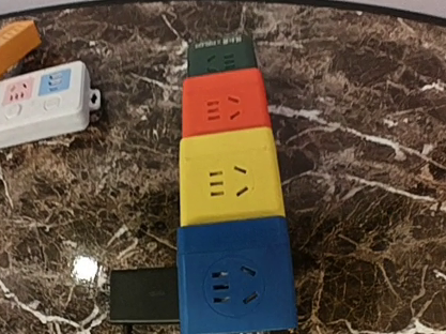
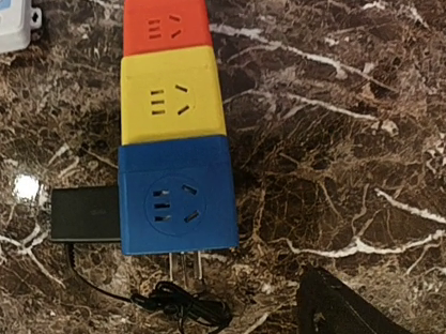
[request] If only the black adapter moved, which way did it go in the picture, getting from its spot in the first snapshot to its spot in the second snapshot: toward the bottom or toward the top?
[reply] toward the top
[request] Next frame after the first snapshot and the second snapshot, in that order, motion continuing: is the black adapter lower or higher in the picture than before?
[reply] higher
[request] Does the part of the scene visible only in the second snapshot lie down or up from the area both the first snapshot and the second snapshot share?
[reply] down
